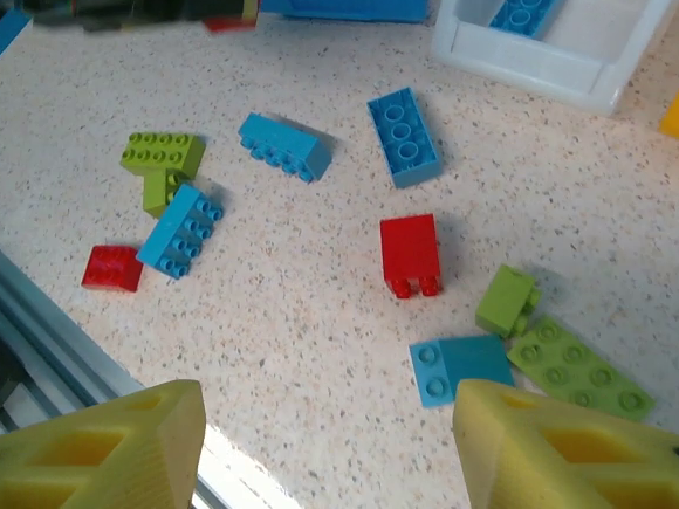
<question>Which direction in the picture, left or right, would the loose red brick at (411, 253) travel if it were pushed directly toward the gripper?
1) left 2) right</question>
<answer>1</answer>
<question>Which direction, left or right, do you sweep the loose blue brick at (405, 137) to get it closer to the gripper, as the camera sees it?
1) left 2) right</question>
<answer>1</answer>
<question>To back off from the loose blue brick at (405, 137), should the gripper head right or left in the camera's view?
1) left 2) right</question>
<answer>1</answer>
